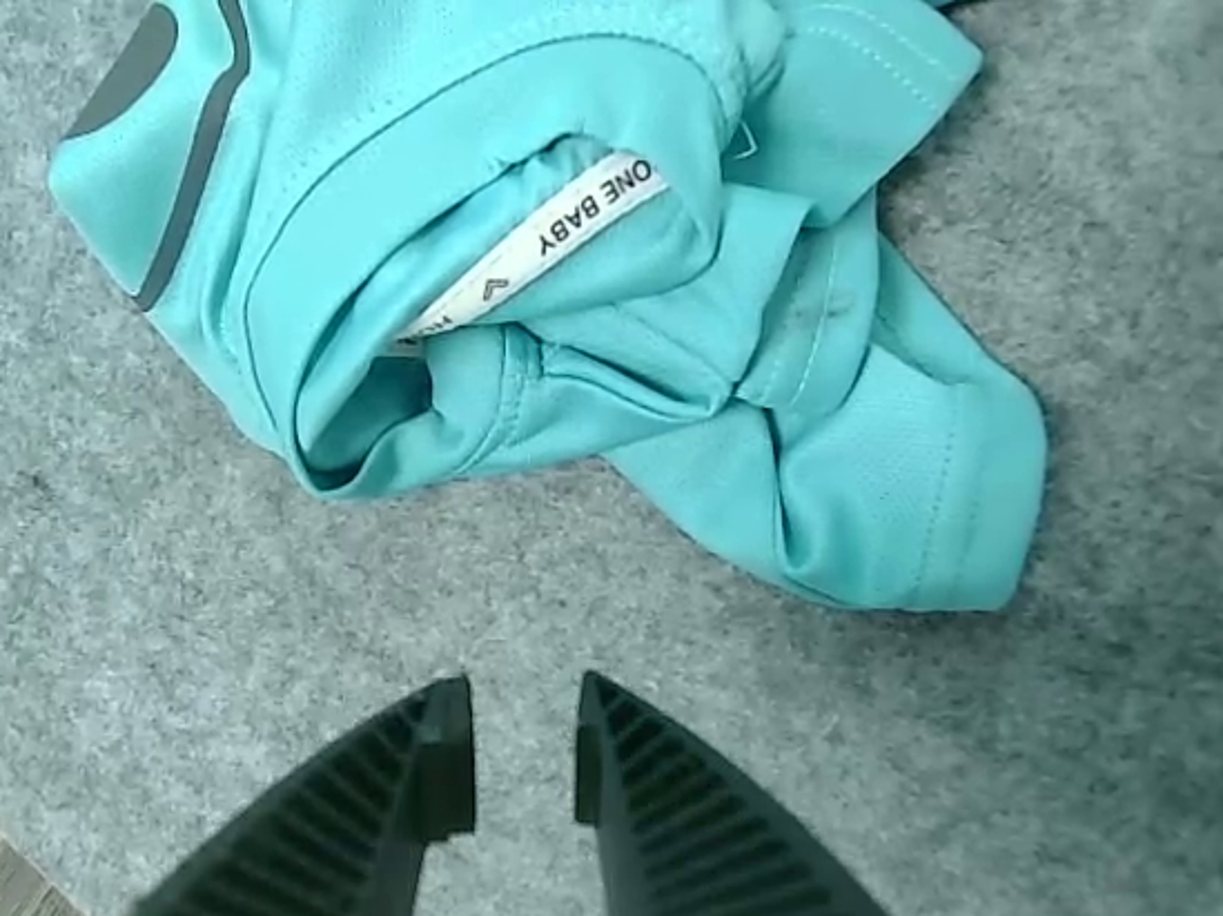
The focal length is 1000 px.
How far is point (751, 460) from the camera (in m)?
0.20
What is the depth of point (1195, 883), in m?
0.19
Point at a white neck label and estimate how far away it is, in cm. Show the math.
Pixel: (618, 183)
Edge pixels: (401, 336), (649, 163)
Apparent span = sqrt((649 - 401)**2 + (336 - 163)**2) = 302 px
True span ~ 5.2 cm
Depth = focal length * true span / apparent span = 1000 * 5.2 / 302 = 17.2 cm
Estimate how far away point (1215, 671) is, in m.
0.19
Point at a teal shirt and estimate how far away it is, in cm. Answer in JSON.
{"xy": [281, 172], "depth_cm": 18.3}
